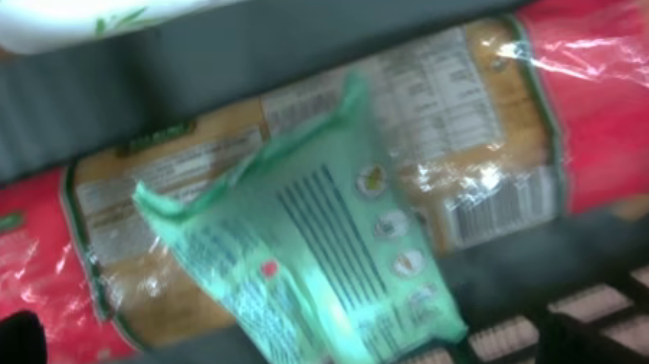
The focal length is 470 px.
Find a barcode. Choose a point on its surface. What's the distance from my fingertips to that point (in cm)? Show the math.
Where the fingertips would meet: at (279, 340), depth ~ 9.5 cm
Barcode: at (488, 215), depth ~ 18.6 cm
Forward = object depth - fingertip depth = 18.6 - 9.5 = 9.1 cm
Right of the fingertips ~ 8.2 cm
Down from the fingertips ~ -1.8 cm
Straight-line distance = sqrt(forward**2 + right**2 + down**2) = sqrt(9.1**2 + 8.2**2 + (-1.8)**2) = 12.4 cm
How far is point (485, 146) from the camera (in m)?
0.18
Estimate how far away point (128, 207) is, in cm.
17.7
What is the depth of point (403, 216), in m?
0.16
